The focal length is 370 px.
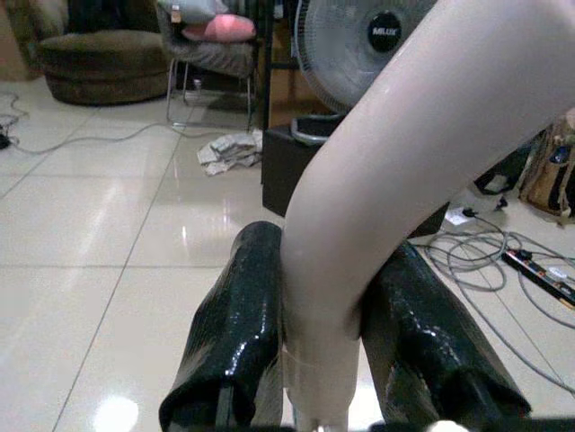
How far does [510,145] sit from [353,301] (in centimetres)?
4.0

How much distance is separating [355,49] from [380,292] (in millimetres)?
968

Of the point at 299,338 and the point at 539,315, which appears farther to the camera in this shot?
the point at 539,315

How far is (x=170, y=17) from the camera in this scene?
155.5 cm

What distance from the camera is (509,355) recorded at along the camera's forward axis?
2.746 feet

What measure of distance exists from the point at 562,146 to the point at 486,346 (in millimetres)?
1486

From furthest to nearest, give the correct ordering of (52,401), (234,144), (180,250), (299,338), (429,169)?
(234,144) > (180,250) > (52,401) > (299,338) > (429,169)

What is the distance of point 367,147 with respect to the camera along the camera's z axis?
6.0 centimetres

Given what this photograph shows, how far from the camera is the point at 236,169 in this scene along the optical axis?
4.853 feet

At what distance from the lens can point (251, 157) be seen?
4.862ft

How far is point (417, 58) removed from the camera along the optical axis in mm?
58

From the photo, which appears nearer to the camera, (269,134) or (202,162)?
(269,134)

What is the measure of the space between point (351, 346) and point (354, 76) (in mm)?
959

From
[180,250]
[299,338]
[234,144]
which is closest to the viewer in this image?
[299,338]

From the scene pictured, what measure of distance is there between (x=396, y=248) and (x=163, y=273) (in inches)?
39.28

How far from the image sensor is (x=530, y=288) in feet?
3.316

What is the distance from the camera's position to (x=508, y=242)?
3.815ft

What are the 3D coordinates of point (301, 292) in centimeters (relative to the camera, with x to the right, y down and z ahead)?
(0.3, 1.6, 7.4)

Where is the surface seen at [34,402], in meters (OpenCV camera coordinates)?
(-0.492, 0.369, 0.712)

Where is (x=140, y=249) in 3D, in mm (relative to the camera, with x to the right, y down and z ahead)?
(-428, 107, 1063)

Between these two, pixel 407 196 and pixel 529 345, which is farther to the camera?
pixel 529 345

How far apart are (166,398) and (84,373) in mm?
868

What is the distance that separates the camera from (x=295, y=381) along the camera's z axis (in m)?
0.098
